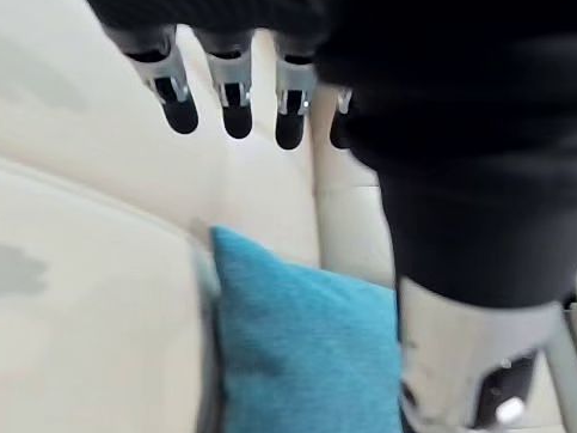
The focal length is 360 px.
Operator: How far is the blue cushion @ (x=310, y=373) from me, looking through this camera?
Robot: About 308 mm.
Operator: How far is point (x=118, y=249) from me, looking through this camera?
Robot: About 282 mm.
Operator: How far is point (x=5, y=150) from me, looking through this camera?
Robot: About 229 mm.
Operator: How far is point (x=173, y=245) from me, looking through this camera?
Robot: About 329 mm.
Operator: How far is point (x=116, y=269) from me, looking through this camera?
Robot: About 276 mm.
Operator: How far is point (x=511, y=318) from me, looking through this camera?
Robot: About 66 mm.
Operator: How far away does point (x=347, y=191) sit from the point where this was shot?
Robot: About 669 mm.
